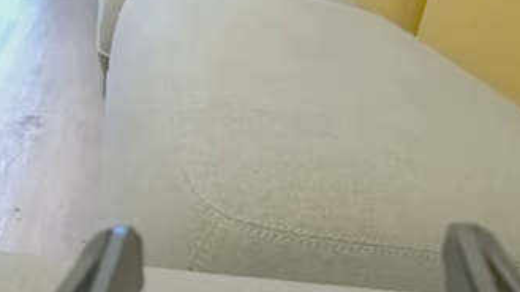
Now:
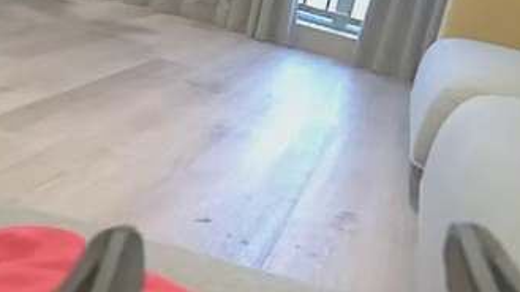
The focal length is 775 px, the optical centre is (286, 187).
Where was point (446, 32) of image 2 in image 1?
out of view
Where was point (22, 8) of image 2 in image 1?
out of view
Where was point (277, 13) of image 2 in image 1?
out of view
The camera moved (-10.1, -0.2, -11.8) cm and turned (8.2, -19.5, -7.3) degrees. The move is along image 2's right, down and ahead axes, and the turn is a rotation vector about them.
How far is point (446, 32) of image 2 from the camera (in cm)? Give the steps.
Match in image 1: out of view, so can't triangulate
Depth by eye: about 290.6 cm
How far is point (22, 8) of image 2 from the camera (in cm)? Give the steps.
Match in image 1: out of view, so can't triangulate
Depth by eye: about 300.9 cm
